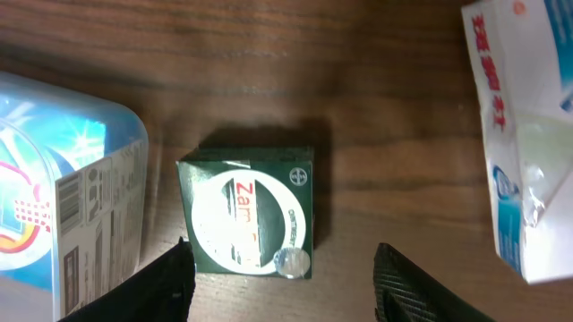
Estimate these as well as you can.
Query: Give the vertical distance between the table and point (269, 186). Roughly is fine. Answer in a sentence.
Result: Point (269, 186) is 24 millimetres above the table.
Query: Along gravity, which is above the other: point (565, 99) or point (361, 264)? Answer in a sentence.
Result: The one that's higher is point (565, 99).
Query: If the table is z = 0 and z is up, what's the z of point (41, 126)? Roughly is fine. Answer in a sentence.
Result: Point (41, 126) is 33 millimetres above the table.
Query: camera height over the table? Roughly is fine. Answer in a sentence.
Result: The camera is 145 millimetres above the table.
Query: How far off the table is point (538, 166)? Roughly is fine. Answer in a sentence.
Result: Measured up from the table, point (538, 166) is at 30 millimetres.
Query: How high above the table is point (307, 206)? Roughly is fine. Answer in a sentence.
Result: Point (307, 206) is 24 millimetres above the table.
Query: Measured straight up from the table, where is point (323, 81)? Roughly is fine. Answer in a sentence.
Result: Point (323, 81) is 0 millimetres above the table.
